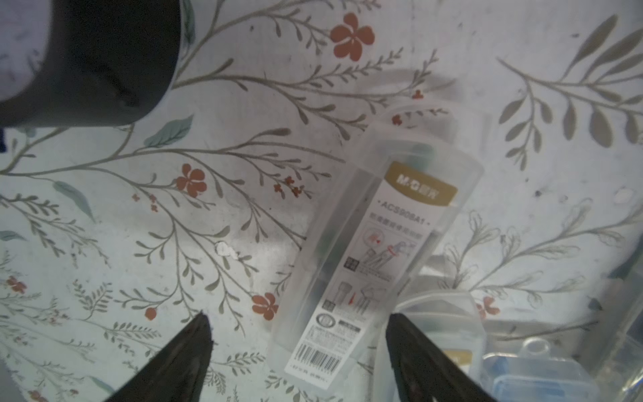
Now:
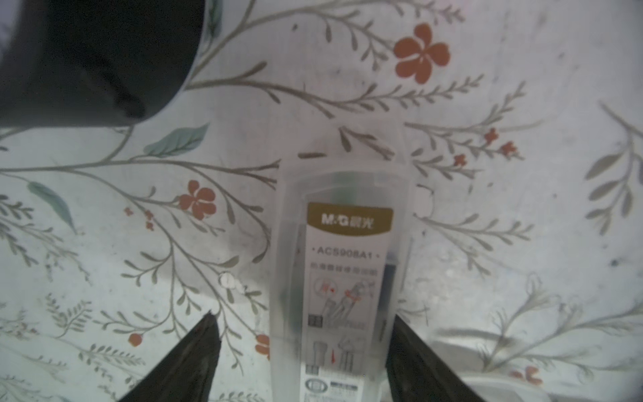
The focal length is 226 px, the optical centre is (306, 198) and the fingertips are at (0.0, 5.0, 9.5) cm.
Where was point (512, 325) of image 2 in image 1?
[464, 260]
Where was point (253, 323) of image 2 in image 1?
[248, 285]
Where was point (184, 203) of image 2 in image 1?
[180, 184]
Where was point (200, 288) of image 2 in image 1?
[200, 258]
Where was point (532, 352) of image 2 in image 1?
[486, 283]
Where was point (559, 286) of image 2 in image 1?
[497, 220]
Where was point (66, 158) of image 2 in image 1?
[82, 158]
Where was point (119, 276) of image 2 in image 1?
[133, 256]
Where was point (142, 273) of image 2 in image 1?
[151, 251]
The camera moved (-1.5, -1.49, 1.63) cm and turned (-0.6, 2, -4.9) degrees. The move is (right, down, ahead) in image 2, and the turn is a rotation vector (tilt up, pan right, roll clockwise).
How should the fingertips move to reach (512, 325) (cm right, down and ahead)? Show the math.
In image 1: (464, 260)
Lens distortion: small
With the camera's turn undone = (464, 260) rotated by (0.6, -2, 4.9) degrees = (447, 269)
Shift in x = 447 - 512 = -65 px
Pixels from centre = 447 - 306 = 141 px
Depth = (focal length · move right - pixels from centre · move ahead) / shift = (226 · (-1.5) - 141 · 1.63) / (-65) = (-339 - 229.83) / (-65) = -568.83 / (-65) = 8.8 cm
Right of the camera ≈ 8.1 cm
Down from the camera ≈ 4.6 cm
Offset = (right, down, depth) - fingertips = (8.1, 4.6, 8.8) - (0.0, 5.0, 9.5) = (8.1, -0.4, -0.7) cm
If I closed now, would that point be between the fingertips? no
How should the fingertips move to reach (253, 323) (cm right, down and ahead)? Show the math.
In image 1: (248, 285)
Lens distortion: small
With the camera's turn undone = (248, 285) rotated by (0.6, -2, 4.9) degrees = (233, 278)
Shift in y = 278 - 323 = -45 px
Pixels from centre = 278 - 198 = 80 px
Depth = (focal length · move down - pixels from centre · move ahead) / shift = (226 · (-1.49) - 80 · 1.63) / (-45) = (-336.74 - 130.4) / (-45) = -467.14 / (-45) = 10.4 cm
Right of the camera ≈ -2.4 cm
Down from the camera ≈ 5.4 cm
Offset = (right, down, depth) - fingertips = (-2.4, 5.4, 10.4) - (0.0, 5.0, 9.5) = (-2.4, 0.4, 0.9) cm
If I closed now, would that point be between the fingertips? maybe
